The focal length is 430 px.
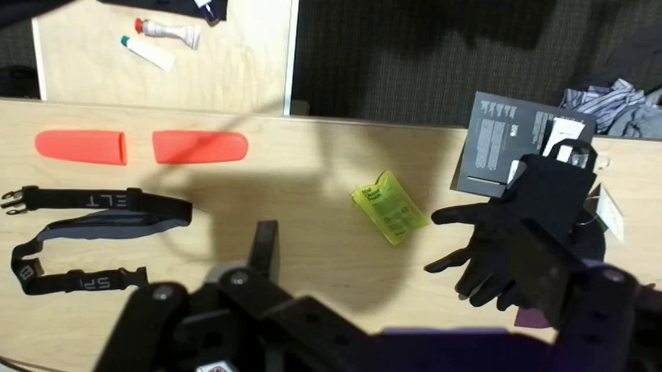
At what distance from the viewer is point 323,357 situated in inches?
3.13

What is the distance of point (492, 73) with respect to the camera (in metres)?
1.300

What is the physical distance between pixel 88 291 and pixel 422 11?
3.554 feet

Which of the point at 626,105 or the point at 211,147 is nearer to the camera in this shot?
the point at 211,147

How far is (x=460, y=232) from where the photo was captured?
59.8 centimetres

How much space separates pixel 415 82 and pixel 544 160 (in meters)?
0.816

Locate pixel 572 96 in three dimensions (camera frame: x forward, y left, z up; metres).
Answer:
(1.296, -0.712, 0.263)

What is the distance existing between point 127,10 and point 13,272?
0.401 meters

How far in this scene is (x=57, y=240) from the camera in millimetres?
578

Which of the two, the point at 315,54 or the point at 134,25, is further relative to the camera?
the point at 315,54

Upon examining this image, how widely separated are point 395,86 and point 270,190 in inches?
33.04

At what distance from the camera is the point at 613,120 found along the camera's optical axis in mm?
1230

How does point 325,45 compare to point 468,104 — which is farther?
point 468,104

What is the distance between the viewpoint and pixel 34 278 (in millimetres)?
574

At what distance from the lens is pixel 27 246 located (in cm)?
57.3

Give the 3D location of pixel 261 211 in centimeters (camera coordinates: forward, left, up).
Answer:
(57.9, 9.5, -3.5)

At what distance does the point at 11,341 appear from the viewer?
2.084 ft

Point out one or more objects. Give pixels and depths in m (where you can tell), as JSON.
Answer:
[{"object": "black buckle-ended belt", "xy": [110, 225], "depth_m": 0.553}, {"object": "drawer tray", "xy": [239, 72], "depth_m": 0.589}, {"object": "black glove", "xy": [504, 227]}, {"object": "yellow-green printed packet", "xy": [391, 209], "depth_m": 0.565}, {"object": "green-capped white tube", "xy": [148, 54], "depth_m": 0.571}, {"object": "red-capped tube", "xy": [170, 32], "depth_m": 0.556}]
